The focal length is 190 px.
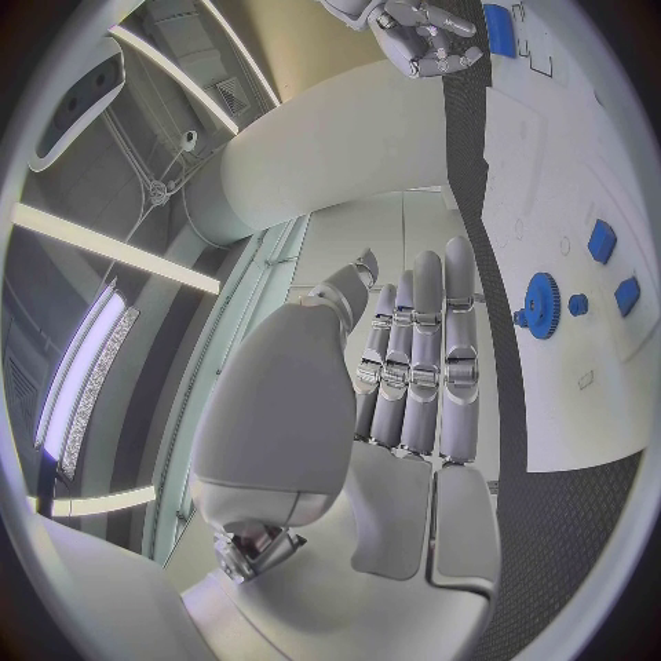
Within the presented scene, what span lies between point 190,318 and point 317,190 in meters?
1.606

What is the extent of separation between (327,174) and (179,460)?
7.524 ft

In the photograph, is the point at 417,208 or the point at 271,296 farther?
the point at 271,296

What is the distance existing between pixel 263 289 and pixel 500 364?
214.1 centimetres

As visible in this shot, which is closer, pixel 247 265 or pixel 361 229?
pixel 361 229

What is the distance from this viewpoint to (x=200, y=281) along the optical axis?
119.9 centimetres

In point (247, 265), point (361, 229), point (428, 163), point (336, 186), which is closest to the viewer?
point (428, 163)

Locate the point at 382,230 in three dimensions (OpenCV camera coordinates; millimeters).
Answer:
(374, -639, 1369)

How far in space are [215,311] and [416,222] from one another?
1.879 metres

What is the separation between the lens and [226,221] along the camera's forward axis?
1442mm

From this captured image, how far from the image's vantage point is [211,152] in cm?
150.3

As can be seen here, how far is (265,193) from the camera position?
1.228 metres

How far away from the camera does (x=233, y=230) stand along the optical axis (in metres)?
1.535

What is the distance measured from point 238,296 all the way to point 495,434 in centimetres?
229.2

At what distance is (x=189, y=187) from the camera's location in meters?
1.328

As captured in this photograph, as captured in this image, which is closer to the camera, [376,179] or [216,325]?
[376,179]

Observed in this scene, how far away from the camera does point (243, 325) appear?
6.152ft

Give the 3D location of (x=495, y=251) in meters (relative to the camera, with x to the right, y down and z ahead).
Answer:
(0.302, -0.121, 0.263)

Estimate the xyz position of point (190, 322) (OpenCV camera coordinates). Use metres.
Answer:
(-1.480, -0.071, 1.589)

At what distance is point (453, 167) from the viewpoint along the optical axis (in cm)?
43.9

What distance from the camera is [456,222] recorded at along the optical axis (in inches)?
45.78

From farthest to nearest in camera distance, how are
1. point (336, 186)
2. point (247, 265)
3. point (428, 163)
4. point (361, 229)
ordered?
point (247, 265)
point (361, 229)
point (336, 186)
point (428, 163)

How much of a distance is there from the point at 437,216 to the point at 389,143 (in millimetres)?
665
